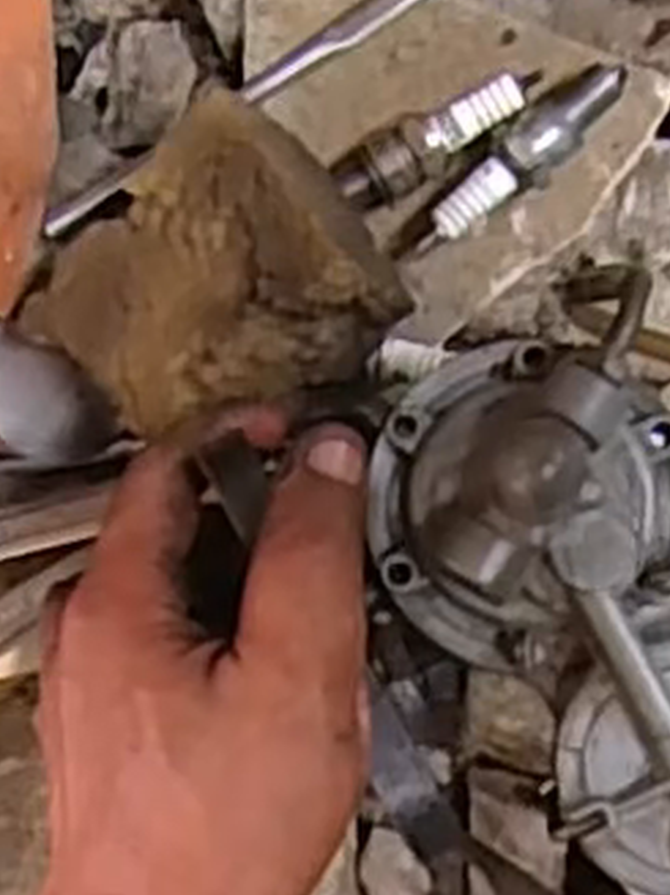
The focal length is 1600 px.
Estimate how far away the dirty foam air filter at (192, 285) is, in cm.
46.0
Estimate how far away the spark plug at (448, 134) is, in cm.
46.4
